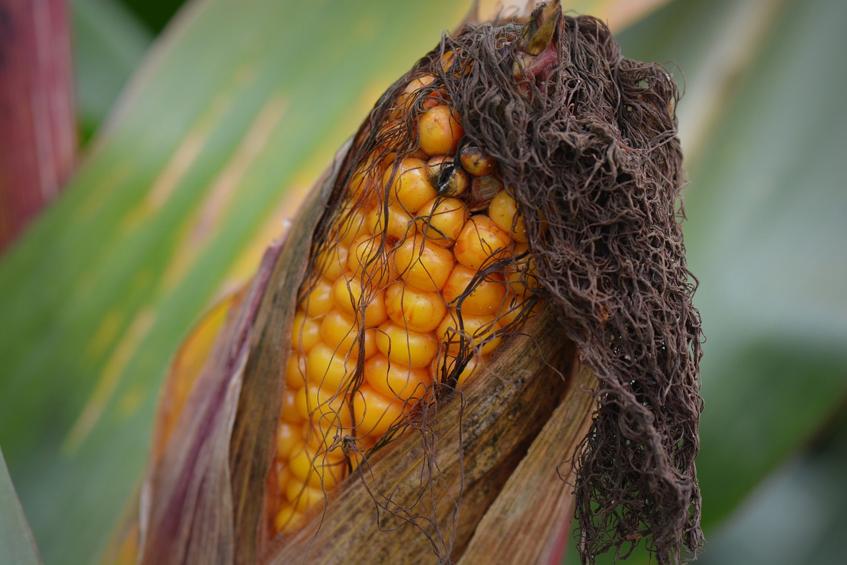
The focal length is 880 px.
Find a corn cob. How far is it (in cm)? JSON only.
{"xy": [395, 297], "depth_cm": 13.4}
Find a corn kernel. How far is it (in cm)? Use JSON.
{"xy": [423, 263], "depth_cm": 13.1}
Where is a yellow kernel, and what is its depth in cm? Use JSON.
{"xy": [396, 378], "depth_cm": 13.6}
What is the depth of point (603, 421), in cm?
13.1
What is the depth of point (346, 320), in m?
0.139
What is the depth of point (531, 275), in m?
0.131
